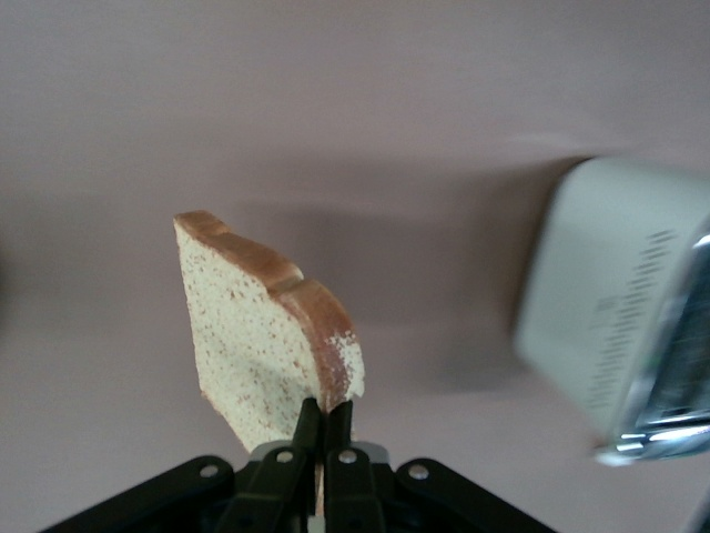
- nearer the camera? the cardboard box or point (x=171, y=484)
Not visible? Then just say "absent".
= absent
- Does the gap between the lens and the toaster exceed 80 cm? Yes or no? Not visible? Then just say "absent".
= No
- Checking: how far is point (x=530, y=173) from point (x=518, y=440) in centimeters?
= 37.6
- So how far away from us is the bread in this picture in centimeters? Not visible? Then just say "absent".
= 15.8
